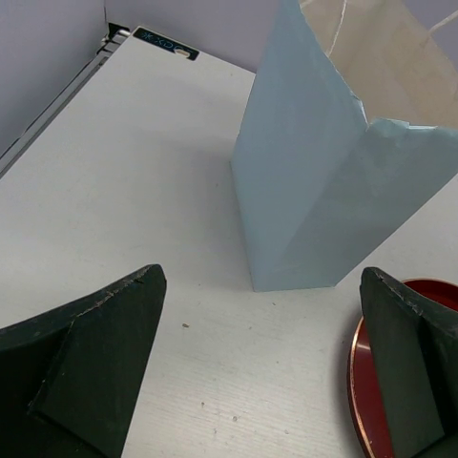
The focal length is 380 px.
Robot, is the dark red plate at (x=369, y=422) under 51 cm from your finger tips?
yes

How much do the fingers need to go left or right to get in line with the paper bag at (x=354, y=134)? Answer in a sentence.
In the left-right direction, the paper bag is displaced from the claw by 6 cm to the right.

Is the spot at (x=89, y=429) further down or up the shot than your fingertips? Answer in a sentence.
In the shot, the spot at (x=89, y=429) appears further down.

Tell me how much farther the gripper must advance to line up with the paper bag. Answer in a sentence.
Depth-wise, along the approach, the paper bag lies in front of the fingers by 13 cm.

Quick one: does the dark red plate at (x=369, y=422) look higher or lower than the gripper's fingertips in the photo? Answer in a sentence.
The dark red plate at (x=369, y=422) is lower in the photo.

